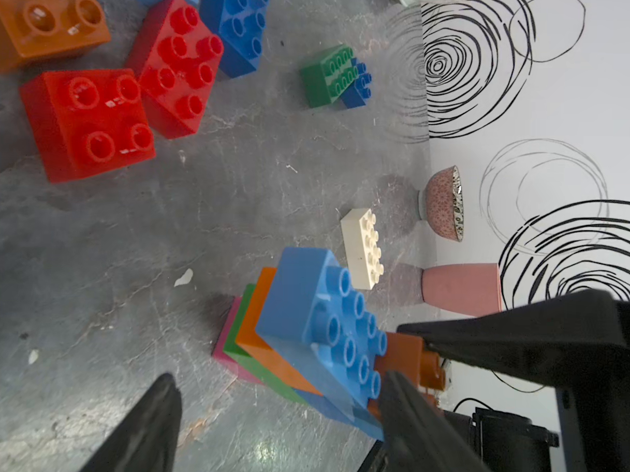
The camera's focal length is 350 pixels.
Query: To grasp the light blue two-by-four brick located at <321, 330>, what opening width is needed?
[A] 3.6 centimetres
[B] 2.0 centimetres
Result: A
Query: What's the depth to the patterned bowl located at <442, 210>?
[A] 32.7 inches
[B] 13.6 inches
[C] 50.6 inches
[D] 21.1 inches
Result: D
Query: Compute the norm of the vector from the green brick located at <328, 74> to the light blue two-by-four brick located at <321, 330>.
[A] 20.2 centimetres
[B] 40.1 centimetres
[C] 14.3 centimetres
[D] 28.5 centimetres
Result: A
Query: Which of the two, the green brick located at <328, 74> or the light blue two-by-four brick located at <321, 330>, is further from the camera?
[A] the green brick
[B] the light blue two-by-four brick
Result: A
